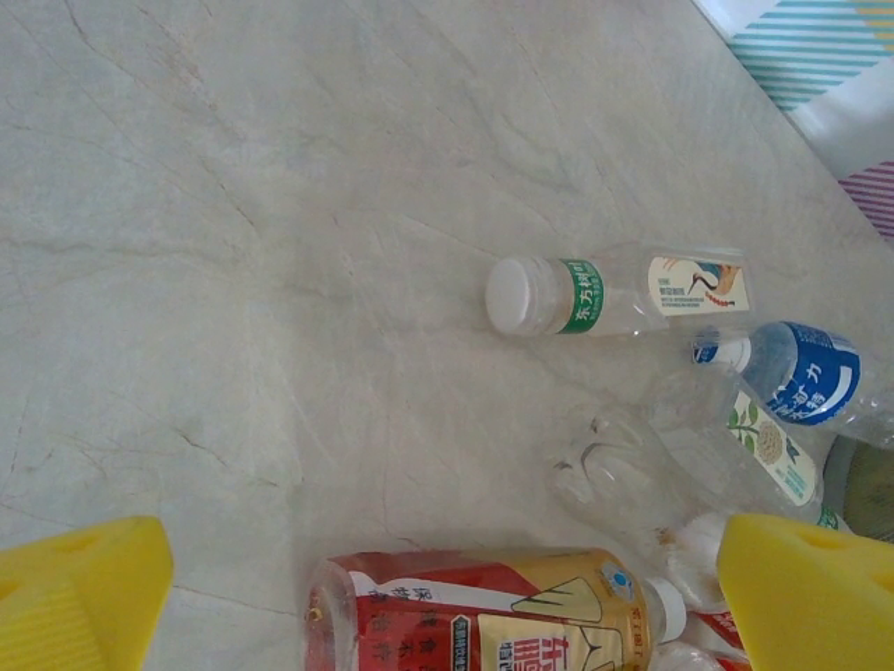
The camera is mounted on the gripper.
Comparing the green-labelled bottle @ (615, 291) and the red-and-gold bottle @ (491, 608), the object at the smaller distance from the gripper's fingertips is the red-and-gold bottle.
In this shot, the vertical image direction of the red-and-gold bottle @ (491, 608) with respect to the blue-labelled bottle @ (796, 371) is down.
If the red-and-gold bottle @ (491, 608) were picked up and set down at the blue-labelled bottle @ (796, 371), it would have traveled across the image to the right.
